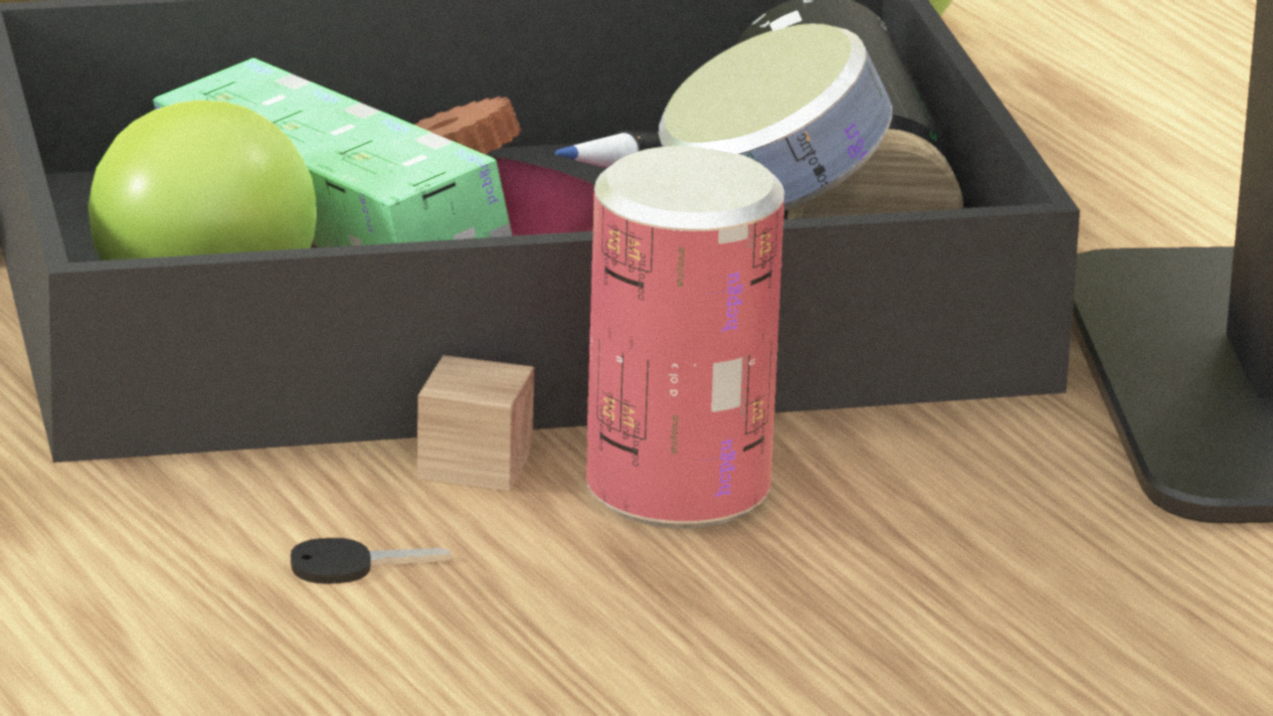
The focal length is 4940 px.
<question>Can you see whether the can near (787, 107) or point (959, 22) is farther from the camera?</question>
<answer>point (959, 22)</answer>
<question>distance from camera to point (752, 476)? Measure in feet. No need to be exact.</question>
<answer>6 feet</answer>
<question>Depth reading at the block near (475, 423)? Measure in feet. No need to be exact.</question>
<answer>6 feet</answer>
<question>Please tell me the depth of the key near (350, 559) as seen from the camera. Measure in feet. No need to be exact.</question>
<answer>6 feet</answer>
<question>What is the distance between the camera and point (636, 486)? Measure in feet. No need to be exact.</question>
<answer>6 feet</answer>
<question>At what distance from the camera does point (1066, 365) appear? Measure in feet. No need to be exact.</question>
<answer>6 feet</answer>
<question>From the viewpoint of this shot, is point (897, 120) under 10 feet away? Yes or no?</question>
<answer>yes</answer>
